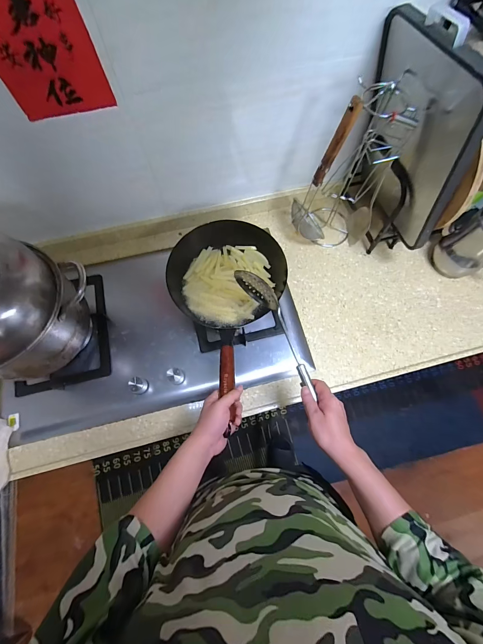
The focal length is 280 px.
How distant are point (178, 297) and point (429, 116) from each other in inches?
24.15

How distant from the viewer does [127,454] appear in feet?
4.305

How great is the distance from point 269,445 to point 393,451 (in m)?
0.569

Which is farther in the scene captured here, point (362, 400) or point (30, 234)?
point (362, 400)

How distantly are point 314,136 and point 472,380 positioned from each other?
1399mm

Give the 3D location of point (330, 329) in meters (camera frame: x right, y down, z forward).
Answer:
(0.236, 0.021, 0.748)

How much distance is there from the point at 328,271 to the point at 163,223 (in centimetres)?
48.7

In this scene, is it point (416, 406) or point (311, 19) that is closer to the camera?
point (311, 19)

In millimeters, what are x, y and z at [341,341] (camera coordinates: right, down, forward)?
(261, 50, 738)

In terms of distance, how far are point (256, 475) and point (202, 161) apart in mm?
703

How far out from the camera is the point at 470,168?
502 millimetres

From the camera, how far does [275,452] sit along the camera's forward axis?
1311 millimetres

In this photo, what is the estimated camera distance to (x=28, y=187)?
2.196 ft

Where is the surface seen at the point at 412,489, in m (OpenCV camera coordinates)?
(0.751, 0.735, 1.248)

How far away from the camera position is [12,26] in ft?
1.295

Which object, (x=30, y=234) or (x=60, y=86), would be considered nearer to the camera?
(x=60, y=86)

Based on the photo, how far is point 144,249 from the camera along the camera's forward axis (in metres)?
0.849

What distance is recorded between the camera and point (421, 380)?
1426mm

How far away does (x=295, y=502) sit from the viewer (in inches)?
14.17

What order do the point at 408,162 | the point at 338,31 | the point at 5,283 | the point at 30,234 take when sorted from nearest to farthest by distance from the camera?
the point at 5,283 → the point at 338,31 → the point at 408,162 → the point at 30,234

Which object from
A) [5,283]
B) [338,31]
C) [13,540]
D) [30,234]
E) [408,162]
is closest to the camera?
[5,283]

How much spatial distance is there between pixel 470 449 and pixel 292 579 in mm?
1432

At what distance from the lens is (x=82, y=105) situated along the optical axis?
0.506 m
